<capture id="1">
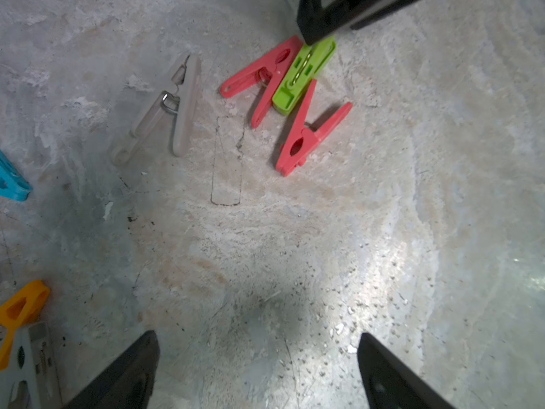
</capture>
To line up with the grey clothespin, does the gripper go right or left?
Left.
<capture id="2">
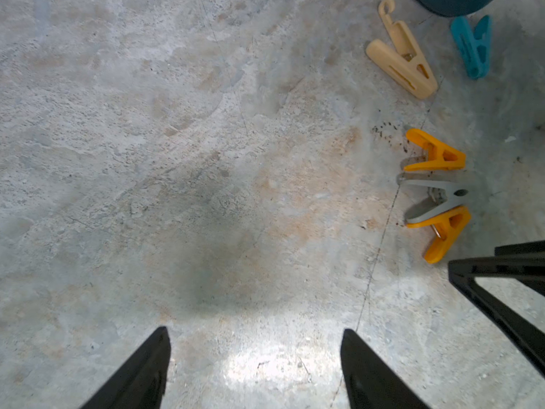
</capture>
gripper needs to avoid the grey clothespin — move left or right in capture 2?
Left.
